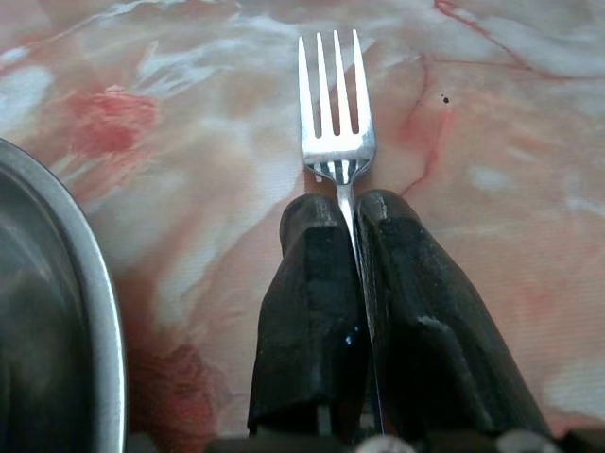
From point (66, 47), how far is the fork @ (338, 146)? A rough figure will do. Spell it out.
Sixteen centimetres
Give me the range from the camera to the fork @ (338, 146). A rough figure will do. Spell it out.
Thirteen centimetres
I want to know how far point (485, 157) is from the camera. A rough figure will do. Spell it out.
Thirteen centimetres
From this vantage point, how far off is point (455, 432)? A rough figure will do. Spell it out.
Six centimetres
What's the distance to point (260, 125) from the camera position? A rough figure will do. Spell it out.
Fifteen centimetres
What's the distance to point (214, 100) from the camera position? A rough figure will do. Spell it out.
Sixteen centimetres
